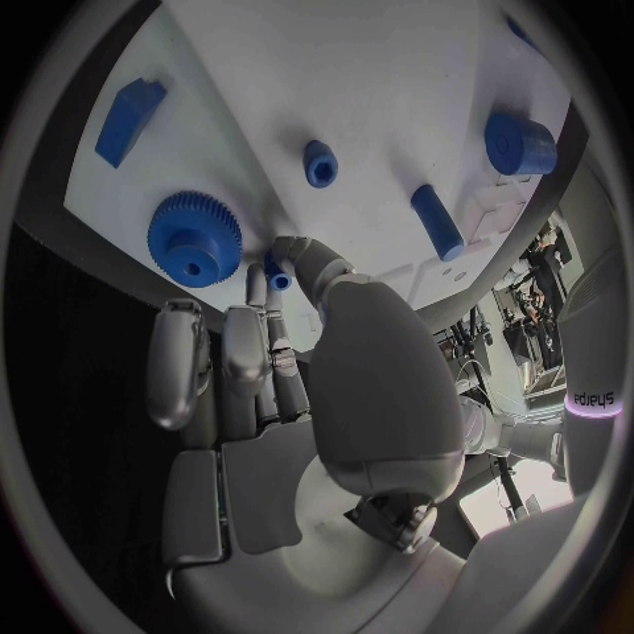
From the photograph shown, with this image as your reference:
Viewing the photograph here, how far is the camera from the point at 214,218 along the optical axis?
8.0 cm

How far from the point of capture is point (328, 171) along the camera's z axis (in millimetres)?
60

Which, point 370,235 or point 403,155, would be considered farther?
point 370,235

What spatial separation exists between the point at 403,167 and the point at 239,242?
98mm

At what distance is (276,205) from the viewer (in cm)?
9.5

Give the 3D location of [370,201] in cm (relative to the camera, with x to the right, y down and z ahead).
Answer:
(3.3, -5.3, 9.1)

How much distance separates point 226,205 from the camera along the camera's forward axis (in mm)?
86

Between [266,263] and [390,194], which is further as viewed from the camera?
[266,263]

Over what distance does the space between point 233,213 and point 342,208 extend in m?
0.063

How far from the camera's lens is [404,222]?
0.355 ft

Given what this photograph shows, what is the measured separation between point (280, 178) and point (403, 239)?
0.376ft

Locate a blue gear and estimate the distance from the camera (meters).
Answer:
(196,238), 0.080 meters

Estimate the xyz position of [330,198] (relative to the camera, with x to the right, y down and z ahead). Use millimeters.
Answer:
(10, -50, 86)

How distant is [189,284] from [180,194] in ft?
0.160

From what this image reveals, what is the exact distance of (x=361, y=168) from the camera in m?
0.073

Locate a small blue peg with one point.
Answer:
[275, 276]

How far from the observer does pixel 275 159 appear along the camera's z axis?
2.47 inches

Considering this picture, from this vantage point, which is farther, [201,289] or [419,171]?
[201,289]

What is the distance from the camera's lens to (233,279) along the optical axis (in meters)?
0.138
